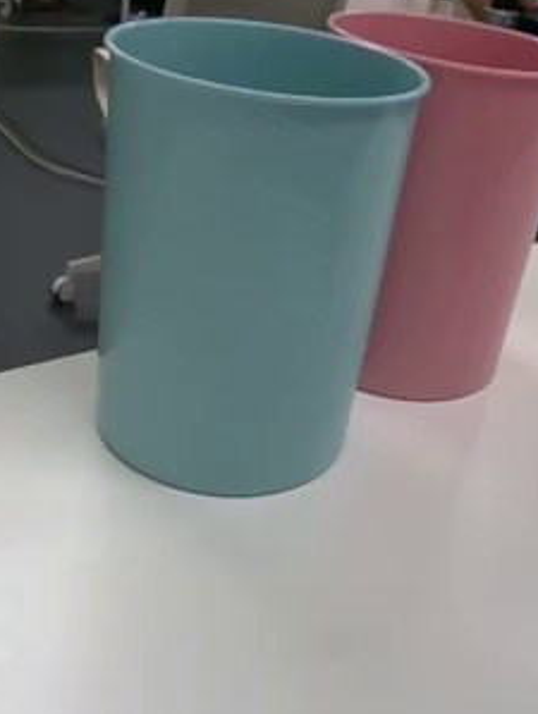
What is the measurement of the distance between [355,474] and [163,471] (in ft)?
0.349

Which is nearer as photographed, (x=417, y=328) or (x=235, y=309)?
(x=235, y=309)

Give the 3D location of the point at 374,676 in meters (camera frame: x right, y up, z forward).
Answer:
(0.044, -0.131, 0.398)

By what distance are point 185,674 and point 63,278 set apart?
79.21 inches

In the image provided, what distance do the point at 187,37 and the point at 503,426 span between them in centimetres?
29.7

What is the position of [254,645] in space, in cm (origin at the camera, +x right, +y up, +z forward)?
(-0.6, -11.9, 40.1)

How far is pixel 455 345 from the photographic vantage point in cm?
57.1

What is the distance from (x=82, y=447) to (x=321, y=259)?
173 millimetres

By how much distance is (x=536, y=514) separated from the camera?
1.660 feet

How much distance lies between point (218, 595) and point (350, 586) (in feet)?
0.203

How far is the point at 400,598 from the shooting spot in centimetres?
43.9

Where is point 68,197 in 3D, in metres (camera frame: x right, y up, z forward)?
(-0.609, 0.490, 2.837)

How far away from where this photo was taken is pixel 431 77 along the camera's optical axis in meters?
0.471

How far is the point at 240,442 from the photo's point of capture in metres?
0.463

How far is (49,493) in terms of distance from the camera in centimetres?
46.6

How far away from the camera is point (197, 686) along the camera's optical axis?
0.380 m

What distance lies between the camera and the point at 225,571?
0.436m

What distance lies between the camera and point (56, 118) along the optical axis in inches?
138.08

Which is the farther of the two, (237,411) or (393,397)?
(393,397)

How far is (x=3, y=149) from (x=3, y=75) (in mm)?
992

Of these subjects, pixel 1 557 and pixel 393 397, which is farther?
pixel 393 397
